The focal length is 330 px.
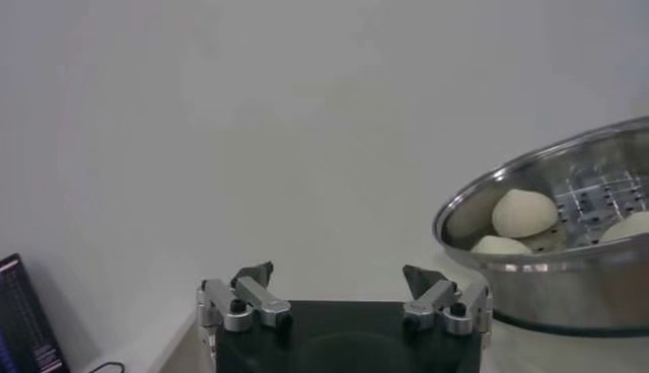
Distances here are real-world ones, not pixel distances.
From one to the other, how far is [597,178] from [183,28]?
69.7 centimetres

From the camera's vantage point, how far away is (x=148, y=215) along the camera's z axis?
646 mm

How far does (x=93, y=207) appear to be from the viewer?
64.1cm

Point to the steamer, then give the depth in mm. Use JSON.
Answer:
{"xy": [507, 266], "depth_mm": 278}

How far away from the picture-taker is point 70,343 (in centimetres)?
66.3

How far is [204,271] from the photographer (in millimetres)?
662

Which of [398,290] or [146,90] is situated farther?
[398,290]

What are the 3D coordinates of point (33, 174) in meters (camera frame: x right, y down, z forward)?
(-0.558, -0.025, 0.631)

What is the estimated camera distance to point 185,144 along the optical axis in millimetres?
634

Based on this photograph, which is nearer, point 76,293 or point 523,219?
point 523,219

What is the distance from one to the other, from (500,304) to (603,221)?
19.7 cm

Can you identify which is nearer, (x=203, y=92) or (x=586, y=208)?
(x=586, y=208)

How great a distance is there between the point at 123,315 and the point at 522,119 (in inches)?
34.91

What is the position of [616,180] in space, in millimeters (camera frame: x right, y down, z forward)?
(360, -9, 410)

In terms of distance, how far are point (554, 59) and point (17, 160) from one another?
41.13 inches

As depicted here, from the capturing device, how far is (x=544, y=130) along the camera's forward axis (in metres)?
0.655

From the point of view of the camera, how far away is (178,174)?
0.640m

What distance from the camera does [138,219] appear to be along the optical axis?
2.121 ft
